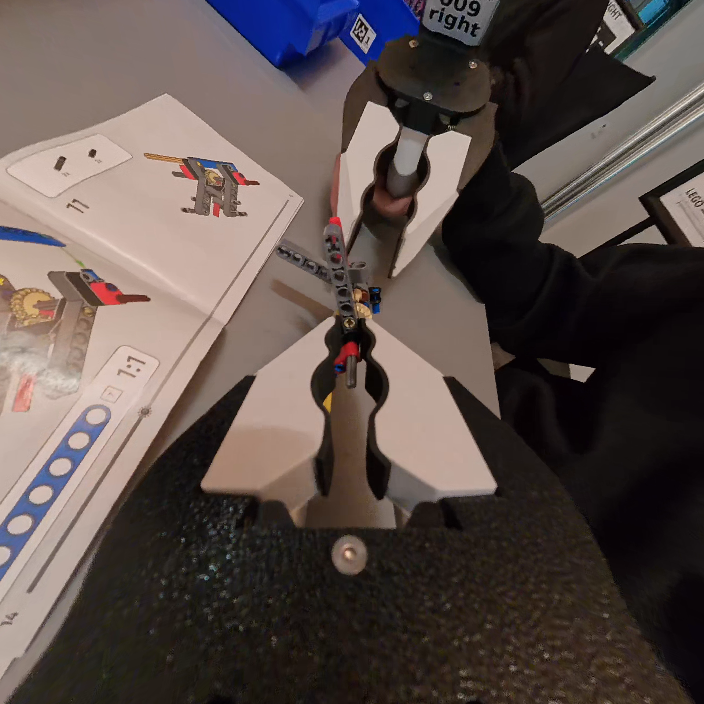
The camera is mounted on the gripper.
How distant is the spot at pixel (x=427, y=20) from the spot at pixel (x=194, y=131)? Measure in inches. Roughly is fine. Leave out the unit. -> 6
How distant is the spot at pixel (x=593, y=382) from the spot at pixel (x=351, y=13)? Measure in inches. Roughly is fine. Leave out the unit. -> 20
How distant is the spot at pixel (x=145, y=123) from the spot at pixel (x=230, y=245)? Measure in inches. Roughly is fine. Leave out the unit. -> 3
Looking at this photo, what's the depth of the spot at pixel (x=399, y=378)? Measure in inches. Roughly is fine. Leave out the unit. -> 4
Need the farther of the spot at pixel (x=593, y=382) and the spot at pixel (x=427, y=20) from the camera. -> spot at pixel (x=593, y=382)
When you look at this picture and think about how far things are from the camera, which would you say is nearer, the spot at pixel (x=194, y=131) or the spot at pixel (x=351, y=13)? -> spot at pixel (x=194, y=131)
